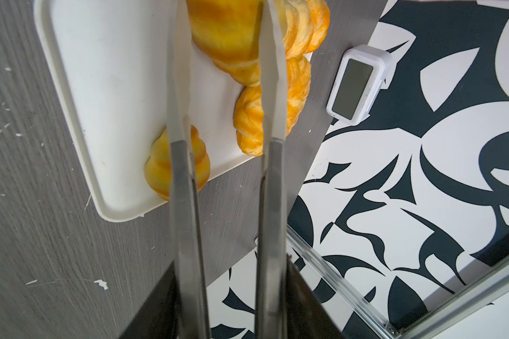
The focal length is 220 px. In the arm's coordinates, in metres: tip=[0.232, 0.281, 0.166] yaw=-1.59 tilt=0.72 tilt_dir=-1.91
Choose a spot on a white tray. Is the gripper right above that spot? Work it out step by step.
White tray: pixel (102, 2)
Going straight down, the gripper lands at: (110, 112)
Gap right in the picture ≈ 0.019 m (as if seen from straight overhead; perspective puts the point's pixel left of the landing spot)
Gap up in the picture ≈ 0.075 m
Picture right, in the arm's axes = (cos(yaw), sin(yaw)) = (cos(-1.59), sin(-1.59)) = (-0.019, -1.000)
Picture up, in the arm's axes = (-sin(yaw), cos(yaw)) = (1.000, -0.019)
Move = gap right · picture right + gap up · picture up = 0.019 · (-0.019, -1.000) + 0.075 · (1.000, -0.019) = (0.075, -0.020) m
Target = tip + move = (0.232, 0.281) + (0.075, -0.020) = (0.307, 0.261) m
Length of the move = √(0.075² + (-0.020)²) = 0.078 m
Lined up (within 0.02 m)? 0.078 ≥ 0.02, so no
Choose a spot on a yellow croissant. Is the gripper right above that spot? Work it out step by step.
Yellow croissant: pixel (157, 170)
Going straight down, the gripper lands at: (110, 112)
Gap right in the picture ≈ 0.018 m
Gap up in the picture ≈ -0.058 m
Picture right, in the arm's axes = (cos(yaw), sin(yaw)) = (cos(-1.59), sin(-1.59)) = (-0.019, -1.000)
Picture up, in the arm's axes = (-sin(yaw), cos(yaw)) = (1.000, -0.019)
Move = gap right · picture right + gap up · picture up = 0.018 · (-0.019, -1.000) + (-0.058) · (1.000, -0.019) = (-0.058, -0.017) m
Target = tip + move = (0.232, 0.281) + (-0.058, -0.017) = (0.174, 0.264) m
Length of the move = √((-0.058)² + (-0.017)²) = 0.060 m
Lined up (within 0.02 m)? 0.060 ≥ 0.02, so no
